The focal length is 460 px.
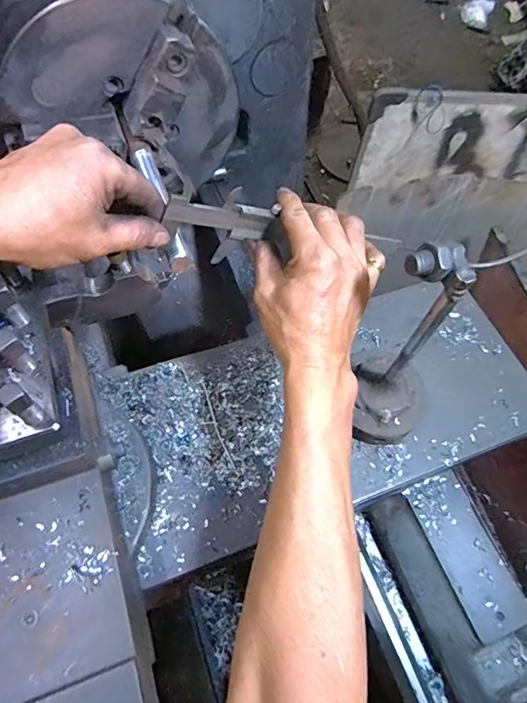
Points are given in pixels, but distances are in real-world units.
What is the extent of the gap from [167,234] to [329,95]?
6.866 feet

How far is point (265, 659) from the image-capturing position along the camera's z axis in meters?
0.25

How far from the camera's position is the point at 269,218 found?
0.34m

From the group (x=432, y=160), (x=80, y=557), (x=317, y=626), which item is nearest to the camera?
(x=317, y=626)

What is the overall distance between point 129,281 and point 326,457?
19.6 centimetres

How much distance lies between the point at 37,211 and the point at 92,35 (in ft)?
0.73

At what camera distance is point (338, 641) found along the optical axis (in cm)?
24.5

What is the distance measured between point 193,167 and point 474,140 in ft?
1.69

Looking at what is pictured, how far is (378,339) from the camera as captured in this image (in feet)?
1.56

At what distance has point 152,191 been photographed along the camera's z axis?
290 millimetres

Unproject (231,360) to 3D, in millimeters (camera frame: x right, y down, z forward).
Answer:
(-32, 8, 456)

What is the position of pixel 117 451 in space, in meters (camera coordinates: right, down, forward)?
(-0.113, 0.078, 0.354)

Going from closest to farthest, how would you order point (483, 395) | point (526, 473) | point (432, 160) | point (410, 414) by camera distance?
point (410, 414) < point (483, 395) < point (432, 160) < point (526, 473)

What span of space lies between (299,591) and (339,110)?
7.416 ft

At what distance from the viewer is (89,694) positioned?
0.27m

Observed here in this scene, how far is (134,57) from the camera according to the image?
1.303 ft

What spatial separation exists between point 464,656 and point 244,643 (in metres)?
0.25

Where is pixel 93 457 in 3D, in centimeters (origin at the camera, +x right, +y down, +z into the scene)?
(-12.8, 7.9, 34.3)

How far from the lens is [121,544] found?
35.5 cm

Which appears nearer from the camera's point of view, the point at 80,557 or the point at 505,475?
the point at 80,557

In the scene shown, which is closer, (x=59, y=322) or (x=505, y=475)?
(x=59, y=322)

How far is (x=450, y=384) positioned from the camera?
1.503 ft

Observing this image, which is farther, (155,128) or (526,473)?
(526,473)
